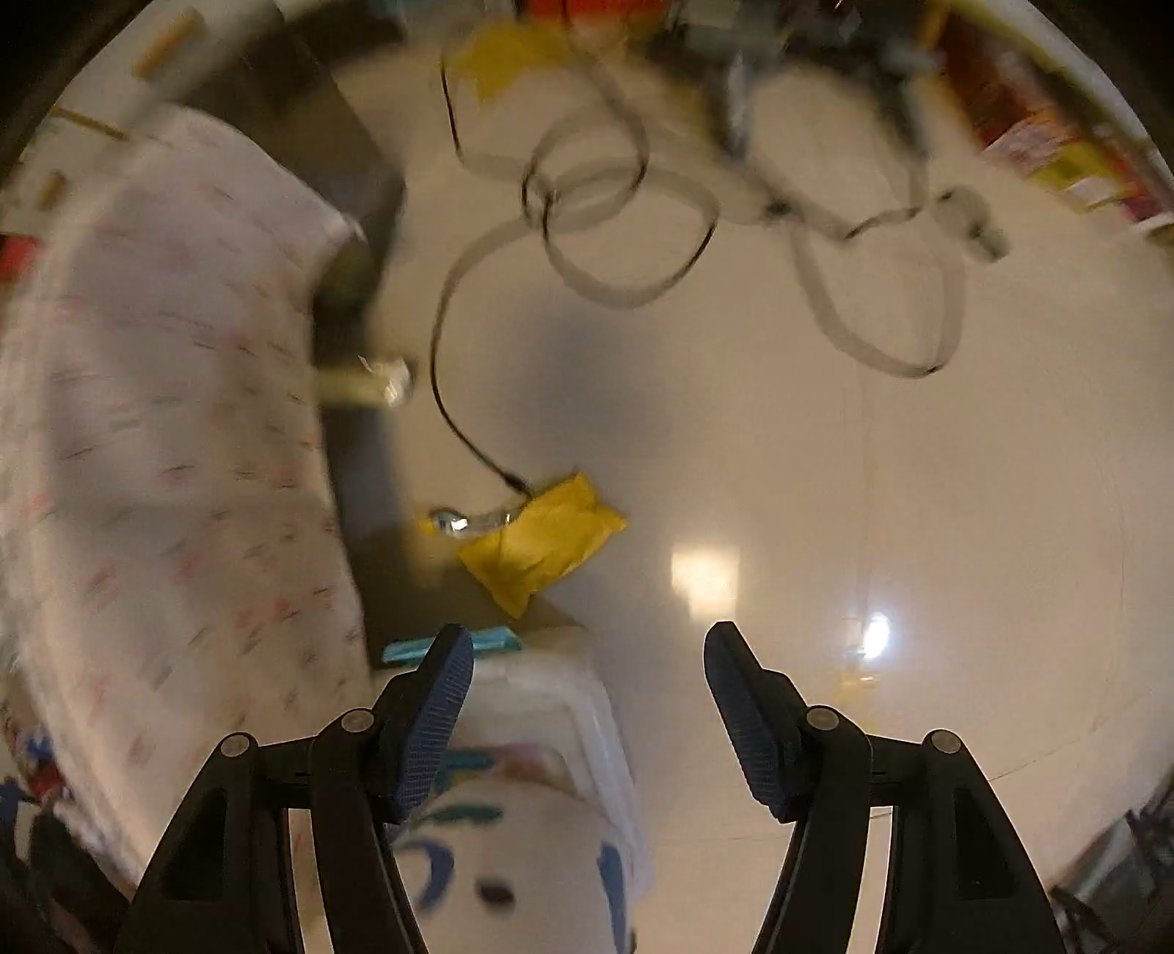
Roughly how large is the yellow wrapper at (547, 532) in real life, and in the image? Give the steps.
True span ≈ 11.4 cm
Edges: (485, 586), (594, 493)
Apparent span = √((594 − 485)² + (586 − 493)²) = 143 px
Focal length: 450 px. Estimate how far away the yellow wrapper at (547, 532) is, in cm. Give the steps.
Depth = focal length × true span ÷ apparent span = 450 × 11.4 ÷ 143 = 35.9 cm
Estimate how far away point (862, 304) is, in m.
0.295
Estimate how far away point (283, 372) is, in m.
0.212
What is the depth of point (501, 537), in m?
0.344
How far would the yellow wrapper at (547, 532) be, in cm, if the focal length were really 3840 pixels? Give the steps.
Depth = focal length × true span ÷ apparent span = 3840 × 11.4 ÷ 143 = 306.1 cm
